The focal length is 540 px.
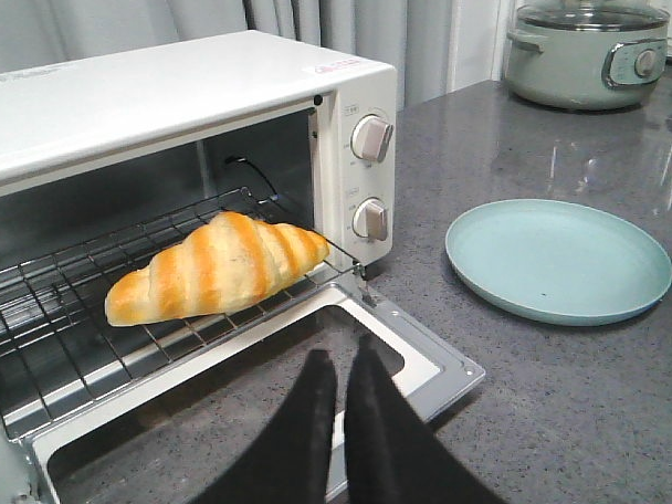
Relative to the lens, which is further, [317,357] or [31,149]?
[31,149]

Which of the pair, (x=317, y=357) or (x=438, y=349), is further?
(x=438, y=349)

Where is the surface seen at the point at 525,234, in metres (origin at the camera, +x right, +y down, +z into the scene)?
(0.198, -0.018, 0.569)

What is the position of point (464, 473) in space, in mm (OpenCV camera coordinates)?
(17, 29, 73)

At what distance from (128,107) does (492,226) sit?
0.383 m

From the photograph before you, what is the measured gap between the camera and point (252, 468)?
0.071 m

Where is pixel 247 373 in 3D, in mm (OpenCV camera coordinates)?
(-69, 93, 426)

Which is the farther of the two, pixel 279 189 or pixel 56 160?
pixel 279 189

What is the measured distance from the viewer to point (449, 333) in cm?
45.8

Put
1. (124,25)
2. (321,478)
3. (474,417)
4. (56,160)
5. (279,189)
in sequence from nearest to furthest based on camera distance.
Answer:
(321,478)
(56,160)
(474,417)
(279,189)
(124,25)

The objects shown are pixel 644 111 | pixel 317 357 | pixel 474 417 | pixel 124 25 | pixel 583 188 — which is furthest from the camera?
pixel 644 111

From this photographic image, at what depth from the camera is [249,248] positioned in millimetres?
361

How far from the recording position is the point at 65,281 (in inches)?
18.97

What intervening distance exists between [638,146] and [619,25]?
19.7cm

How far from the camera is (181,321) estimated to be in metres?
0.407

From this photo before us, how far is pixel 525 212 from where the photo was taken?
588mm

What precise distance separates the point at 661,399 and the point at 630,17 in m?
0.713

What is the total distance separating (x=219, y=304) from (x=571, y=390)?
26.1 centimetres

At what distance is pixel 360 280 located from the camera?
422 millimetres

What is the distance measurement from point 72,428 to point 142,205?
0.231 metres

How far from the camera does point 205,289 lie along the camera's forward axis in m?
0.351

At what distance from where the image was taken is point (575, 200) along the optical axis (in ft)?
2.107

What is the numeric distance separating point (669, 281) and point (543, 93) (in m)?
0.525
